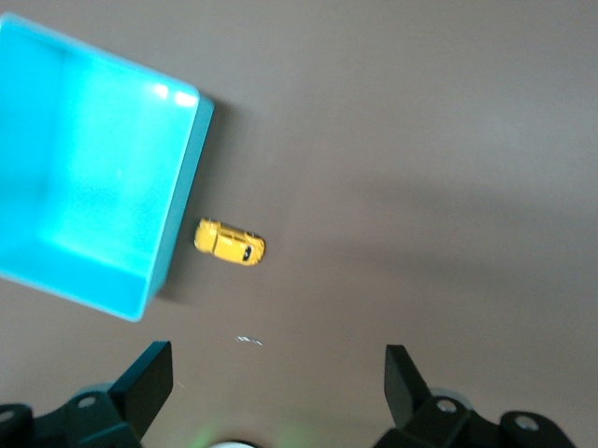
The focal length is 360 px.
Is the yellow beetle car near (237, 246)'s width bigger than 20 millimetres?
Yes

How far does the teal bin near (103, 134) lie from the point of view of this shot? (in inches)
Around 21.0 inches.

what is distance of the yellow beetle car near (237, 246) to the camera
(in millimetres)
Depth: 536 millimetres.

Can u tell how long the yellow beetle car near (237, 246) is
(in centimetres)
around 10.6 centimetres

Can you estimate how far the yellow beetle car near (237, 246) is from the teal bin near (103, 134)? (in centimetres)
Close to 26.0 centimetres.

